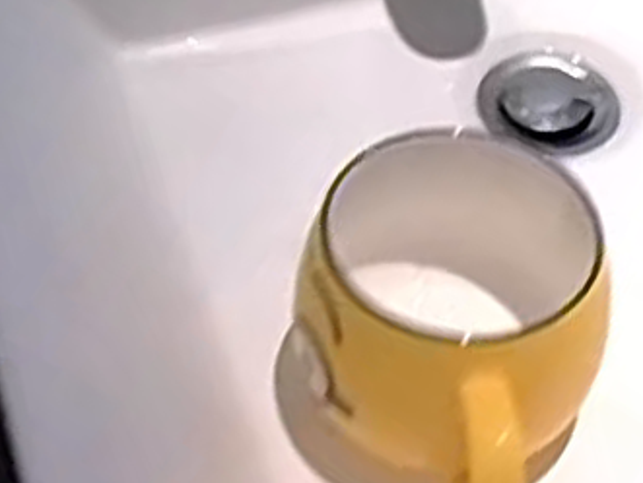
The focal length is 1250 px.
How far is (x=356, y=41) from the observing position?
54.9cm

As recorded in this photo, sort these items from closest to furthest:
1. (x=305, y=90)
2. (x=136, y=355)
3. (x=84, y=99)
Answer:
(x=136, y=355) → (x=84, y=99) → (x=305, y=90)

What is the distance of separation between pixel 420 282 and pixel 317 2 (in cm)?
16.7

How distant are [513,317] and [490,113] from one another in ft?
0.414

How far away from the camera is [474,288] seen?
452mm

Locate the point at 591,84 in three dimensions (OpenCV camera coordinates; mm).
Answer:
(120, -70, 547)

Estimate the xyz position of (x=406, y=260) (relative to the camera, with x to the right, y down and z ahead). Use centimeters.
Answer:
(3.0, 0.7, 44.3)

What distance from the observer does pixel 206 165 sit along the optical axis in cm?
49.8

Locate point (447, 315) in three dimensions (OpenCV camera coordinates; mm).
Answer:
(45, 27, 449)

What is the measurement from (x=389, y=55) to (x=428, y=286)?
139 mm

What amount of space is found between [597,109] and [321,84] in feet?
0.400

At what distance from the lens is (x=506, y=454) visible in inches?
13.45

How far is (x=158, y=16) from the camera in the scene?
54.1 centimetres

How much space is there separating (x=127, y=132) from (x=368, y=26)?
0.126 meters

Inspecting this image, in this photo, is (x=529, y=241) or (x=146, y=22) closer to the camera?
(x=529, y=241)

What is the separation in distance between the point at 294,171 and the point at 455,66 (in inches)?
3.77

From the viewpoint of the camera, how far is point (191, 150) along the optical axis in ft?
1.648

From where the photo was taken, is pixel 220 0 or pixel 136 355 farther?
pixel 220 0

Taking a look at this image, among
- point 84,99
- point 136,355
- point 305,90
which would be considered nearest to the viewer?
point 136,355

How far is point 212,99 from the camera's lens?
518mm

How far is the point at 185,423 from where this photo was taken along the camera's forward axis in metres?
0.400

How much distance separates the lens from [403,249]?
44.2 centimetres

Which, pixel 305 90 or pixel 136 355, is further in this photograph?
pixel 305 90
